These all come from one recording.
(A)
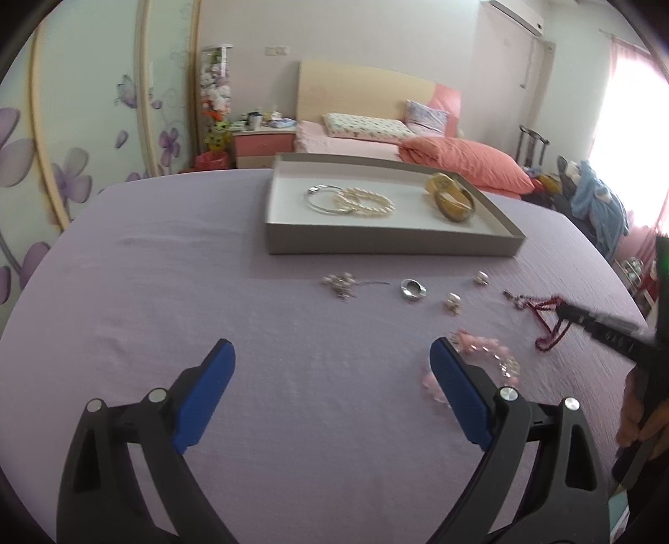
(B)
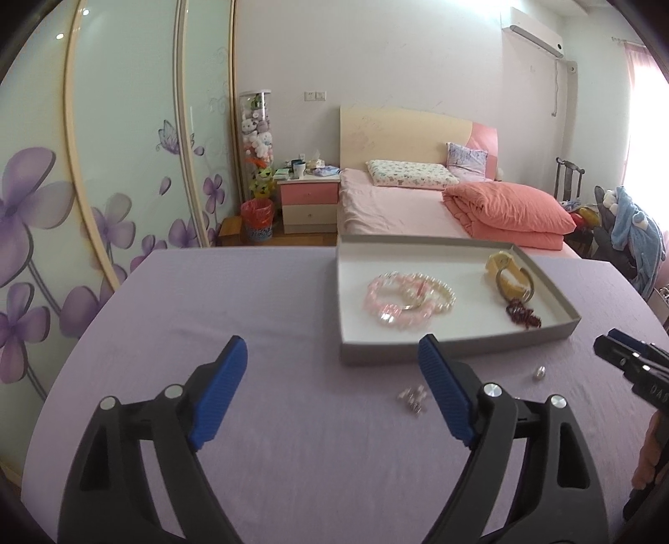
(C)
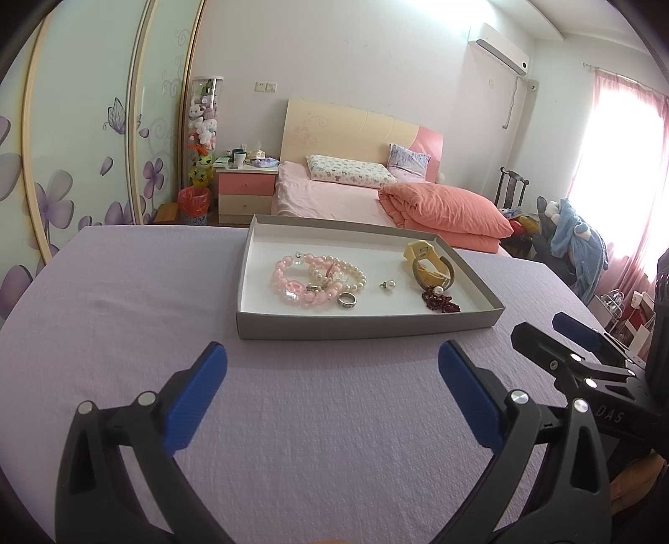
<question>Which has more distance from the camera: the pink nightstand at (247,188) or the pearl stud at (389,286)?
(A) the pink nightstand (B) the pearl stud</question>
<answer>A</answer>
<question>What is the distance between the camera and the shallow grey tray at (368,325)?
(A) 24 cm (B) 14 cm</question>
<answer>A</answer>
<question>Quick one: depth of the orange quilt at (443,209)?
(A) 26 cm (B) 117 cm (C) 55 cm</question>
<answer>B</answer>
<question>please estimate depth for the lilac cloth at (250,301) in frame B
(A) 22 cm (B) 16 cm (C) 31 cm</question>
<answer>C</answer>
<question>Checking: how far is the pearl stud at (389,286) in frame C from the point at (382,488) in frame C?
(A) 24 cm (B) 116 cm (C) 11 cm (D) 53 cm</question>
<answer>A</answer>
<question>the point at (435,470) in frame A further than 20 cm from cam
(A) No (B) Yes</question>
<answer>A</answer>
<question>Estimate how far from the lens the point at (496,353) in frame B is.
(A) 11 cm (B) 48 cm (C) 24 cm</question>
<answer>C</answer>
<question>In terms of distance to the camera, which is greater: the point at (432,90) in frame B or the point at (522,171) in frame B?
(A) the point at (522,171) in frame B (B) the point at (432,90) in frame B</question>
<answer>A</answer>
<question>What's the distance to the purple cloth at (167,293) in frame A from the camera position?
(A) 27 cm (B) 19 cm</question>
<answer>B</answer>
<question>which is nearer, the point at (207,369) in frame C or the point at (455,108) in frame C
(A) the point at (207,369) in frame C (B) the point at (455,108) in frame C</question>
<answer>A</answer>
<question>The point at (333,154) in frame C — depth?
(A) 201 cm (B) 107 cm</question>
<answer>A</answer>
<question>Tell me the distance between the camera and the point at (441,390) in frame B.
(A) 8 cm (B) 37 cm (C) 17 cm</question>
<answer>A</answer>
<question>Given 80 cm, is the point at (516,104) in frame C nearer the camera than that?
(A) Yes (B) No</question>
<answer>B</answer>
